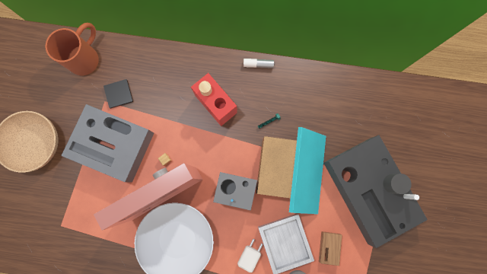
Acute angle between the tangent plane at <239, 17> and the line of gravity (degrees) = 0 deg
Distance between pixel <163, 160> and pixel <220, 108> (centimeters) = 15.7 cm
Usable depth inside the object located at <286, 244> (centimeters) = 1.7 cm
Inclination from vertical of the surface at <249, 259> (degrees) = 90 deg
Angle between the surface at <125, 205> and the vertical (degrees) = 90 deg
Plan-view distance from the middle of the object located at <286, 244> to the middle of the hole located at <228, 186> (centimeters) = 16.1 cm
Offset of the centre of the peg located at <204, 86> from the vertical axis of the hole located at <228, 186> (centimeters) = 19.3 cm
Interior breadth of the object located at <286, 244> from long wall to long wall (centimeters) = 7.1 cm
